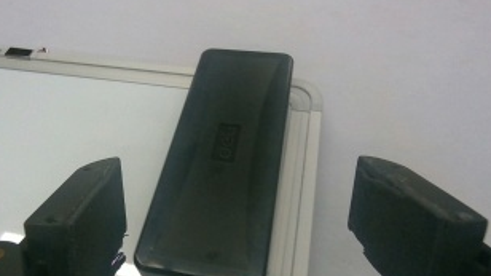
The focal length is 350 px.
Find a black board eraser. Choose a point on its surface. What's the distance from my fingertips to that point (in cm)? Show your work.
Where the fingertips would meet: at (240, 203), depth ≈ 11.2 cm
Black board eraser: at (203, 249), depth ≈ 12.8 cm
Ahead = object depth - fingertip depth = 12.8 - 11.2 = 1.6 cm
Right of the fingertips ≈ -1.2 cm
Down from the fingertips ≈ 1.8 cm
Distance = √(ahead² + right² + down²) = √(1.6² + (-1.2)² + 1.8²) = 2.7 cm
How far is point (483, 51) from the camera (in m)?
0.23
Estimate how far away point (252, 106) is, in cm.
16.3
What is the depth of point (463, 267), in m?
0.07
